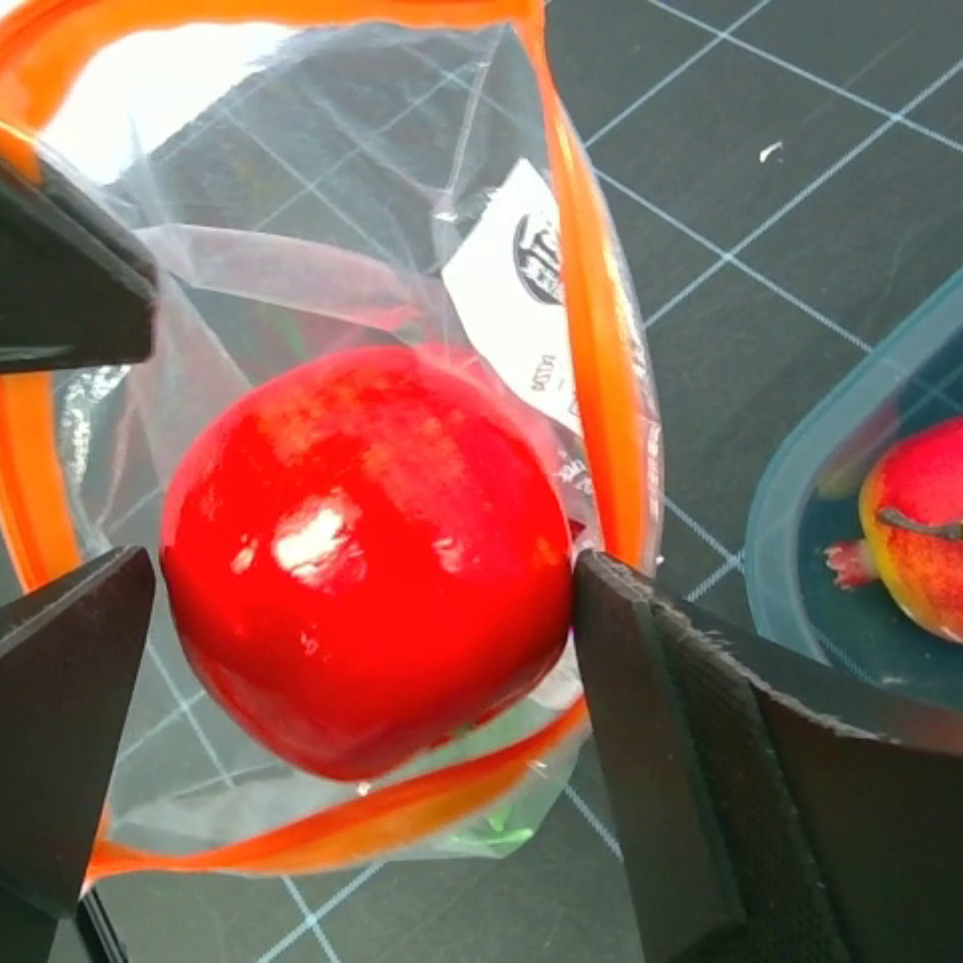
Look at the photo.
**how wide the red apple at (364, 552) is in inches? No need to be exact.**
3 in.

